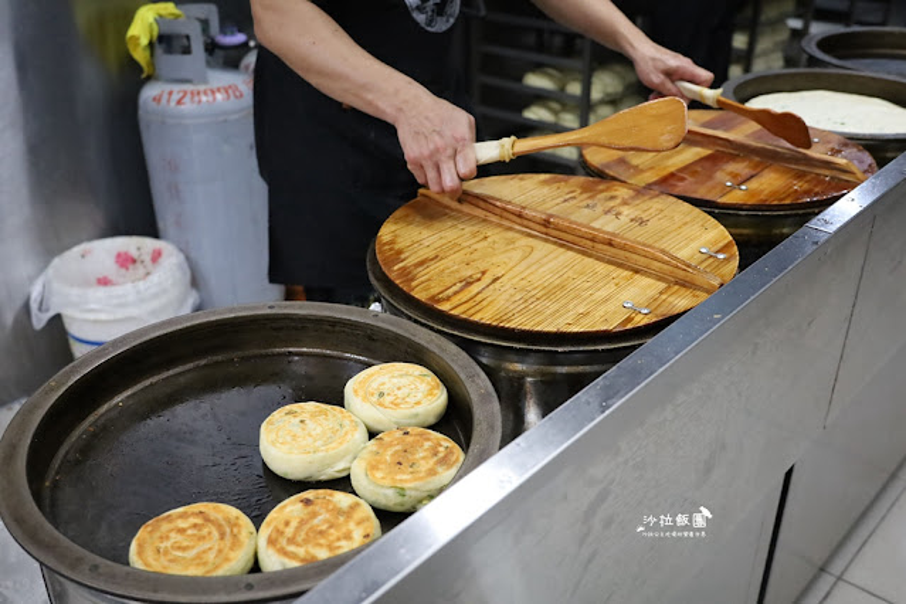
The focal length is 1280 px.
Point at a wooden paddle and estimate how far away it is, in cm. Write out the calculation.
Position in the image: (603, 133)
Opposite edges: (475, 153), (685, 119)
Size in pixels = sqrt((685 - 475)^2 + (153 - 119)^2) = 213 px
Physical size ≈ 30.2 cm
Distance = focal length * physical size / size in pixels = 1280 * 30.2 / 213 = 181.5 cm
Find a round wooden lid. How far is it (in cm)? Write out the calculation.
Position in the image: (550, 265)
Opposite edges: (377, 257), (737, 257)
Size in pixels = 737 - 377 = 360 px
Physical size ≈ 48.4 cm
Distance = focal length * physical size / size in pixels = 1280 * 48.4 / 360 = 172.1 cm
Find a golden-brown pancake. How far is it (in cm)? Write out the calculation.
Position in the image: (196, 542)
Opposite edges: (129, 546), (254, 538)
Size in pixels = sqrt((254 - 129)^2 + (546 - 538)^2) = 125 px
Physical size ≈ 13.6 cm
Distance = focal length * physical size / size in pixels = 1280 * 13.6 / 125 = 139.3 cm
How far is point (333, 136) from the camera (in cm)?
222.2
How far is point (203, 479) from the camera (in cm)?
150.8
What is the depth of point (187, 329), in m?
1.61
